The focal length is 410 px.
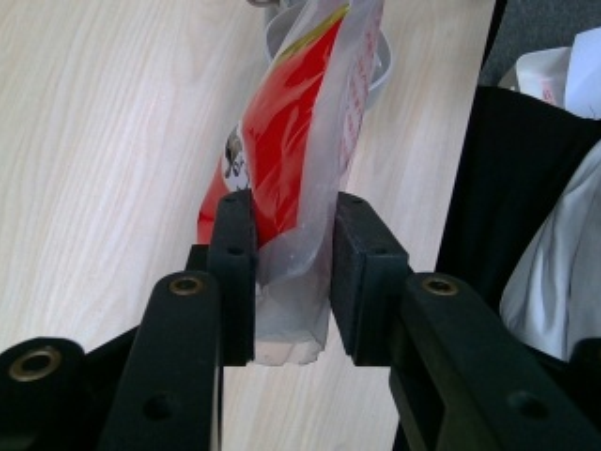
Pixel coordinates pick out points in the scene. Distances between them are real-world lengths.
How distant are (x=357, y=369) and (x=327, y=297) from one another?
0.240m

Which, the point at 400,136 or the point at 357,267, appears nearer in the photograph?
the point at 357,267

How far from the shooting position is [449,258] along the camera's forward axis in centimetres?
43.9

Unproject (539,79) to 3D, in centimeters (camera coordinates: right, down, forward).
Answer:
(55.5, -34.0, 100.1)

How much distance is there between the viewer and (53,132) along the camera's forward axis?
1.127ft

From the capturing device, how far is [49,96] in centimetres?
34.9

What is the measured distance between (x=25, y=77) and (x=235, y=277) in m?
0.388

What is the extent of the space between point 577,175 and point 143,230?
1.326 ft

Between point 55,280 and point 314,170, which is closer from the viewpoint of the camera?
point 314,170

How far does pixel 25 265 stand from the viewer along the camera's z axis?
1.054 feet

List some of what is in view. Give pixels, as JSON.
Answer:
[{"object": "pouch", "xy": [288, 141]}]

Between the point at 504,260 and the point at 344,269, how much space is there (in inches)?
15.03

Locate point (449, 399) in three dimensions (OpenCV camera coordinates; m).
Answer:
(0.021, 0.025, 0.061)

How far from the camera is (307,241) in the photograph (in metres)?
0.098

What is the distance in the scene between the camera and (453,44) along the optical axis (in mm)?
382

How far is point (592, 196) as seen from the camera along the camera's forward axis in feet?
1.261

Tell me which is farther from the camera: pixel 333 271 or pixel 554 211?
pixel 554 211

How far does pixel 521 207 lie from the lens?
427mm
